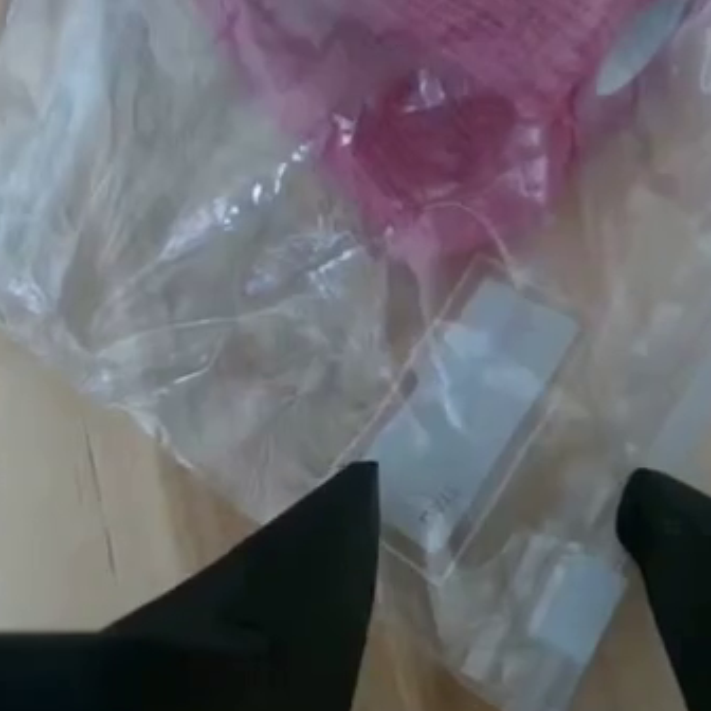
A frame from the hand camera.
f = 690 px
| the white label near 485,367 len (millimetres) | 44 |
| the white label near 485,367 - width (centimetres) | 2 |
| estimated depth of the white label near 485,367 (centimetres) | 11 |
